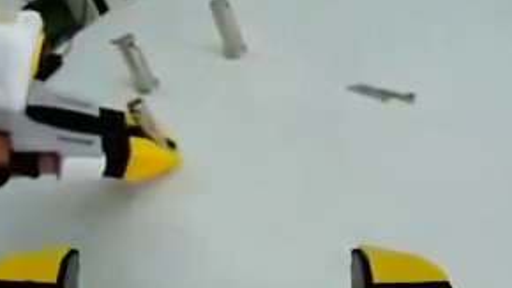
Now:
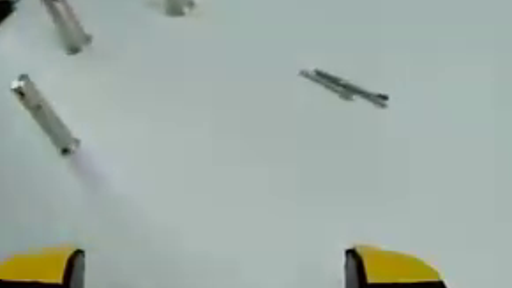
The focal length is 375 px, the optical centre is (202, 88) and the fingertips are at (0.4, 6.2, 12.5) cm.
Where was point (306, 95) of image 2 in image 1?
[353, 108]
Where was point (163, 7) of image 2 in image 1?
[221, 52]
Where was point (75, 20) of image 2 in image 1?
[145, 65]
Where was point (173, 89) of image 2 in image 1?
[250, 112]
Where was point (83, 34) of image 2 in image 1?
[152, 78]
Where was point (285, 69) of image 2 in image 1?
[335, 88]
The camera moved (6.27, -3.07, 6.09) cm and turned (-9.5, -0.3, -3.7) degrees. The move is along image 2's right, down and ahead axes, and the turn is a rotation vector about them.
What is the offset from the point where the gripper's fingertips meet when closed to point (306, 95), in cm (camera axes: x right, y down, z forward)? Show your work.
Same point in image 1: (353, 108)
Lens distortion: too large to triangulate
Estimated depth ≈ 21.7 cm
Right of the camera ≈ 6.2 cm
Down from the camera ≈ 0.4 cm
Offset = (right, down, depth) - fingertips = (6.2, 0.4, 21.7) - (0.4, 6.2, 12.5) = (5.8, -5.8, 9.2) cm
Would the fingertips close on that exact spot? no
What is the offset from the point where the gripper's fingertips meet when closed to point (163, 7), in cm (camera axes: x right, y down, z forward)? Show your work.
Same point in image 1: (221, 52)
Lens distortion: small
Corrected for the turn = (221, 52) rotated by (9.5, 0.3, 3.7) degrees = (228, -11)
Disparity in x = 228 - 163 = 65 px
Pixels from centre = 228 - 202 = 26 px
Depth = (focal length · move right - pixels from centre · move ahead) / disparity = (375 · 6.27 - 26 · 6.09) / 65 = (2351.25 - 158.34) / 65 = 2192.91 / 65 = 33.7 cm
Right of the camera ≈ -3.6 cm
Down from the camera ≈ -7.4 cm
Offset = (right, down, depth) - fingertips = (-3.6, -7.4, 33.7) - (0.4, 6.2, 12.5) = (-4.0, -13.6, 21.2) cm
Would the fingertips close on that exact spot? no
